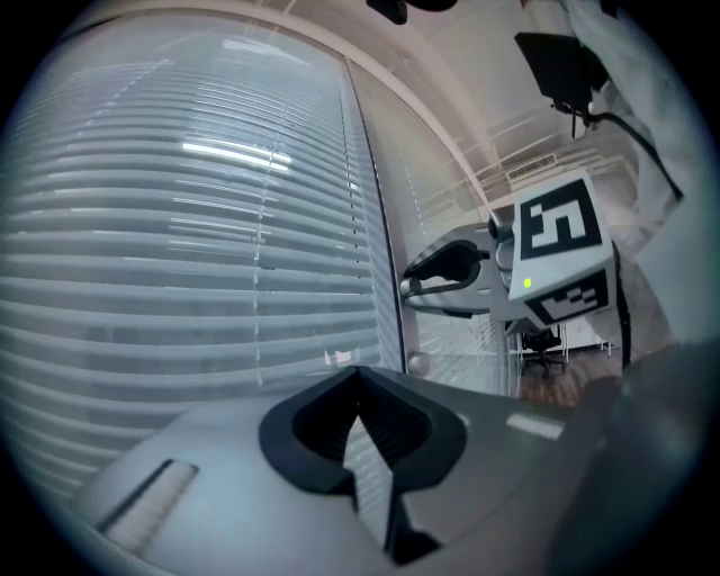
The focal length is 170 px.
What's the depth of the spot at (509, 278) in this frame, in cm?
10.2 centimetres
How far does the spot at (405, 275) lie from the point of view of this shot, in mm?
205 millimetres
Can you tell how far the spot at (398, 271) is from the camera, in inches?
8.2 inches
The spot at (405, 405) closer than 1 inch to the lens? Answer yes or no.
No
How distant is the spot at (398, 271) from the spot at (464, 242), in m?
0.084 metres
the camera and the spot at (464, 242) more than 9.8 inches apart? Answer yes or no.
No
